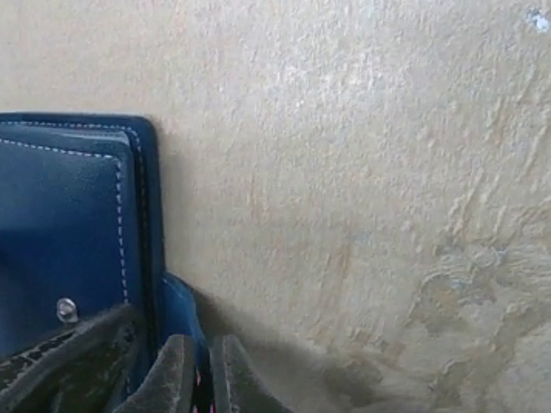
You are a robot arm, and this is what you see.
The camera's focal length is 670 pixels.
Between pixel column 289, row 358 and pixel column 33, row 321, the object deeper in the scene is pixel column 33, row 321.
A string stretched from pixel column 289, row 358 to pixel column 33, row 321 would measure 90 millimetres.
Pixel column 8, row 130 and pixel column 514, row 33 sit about 138 millimetres from each other.
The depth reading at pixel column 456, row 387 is 138 millimetres.
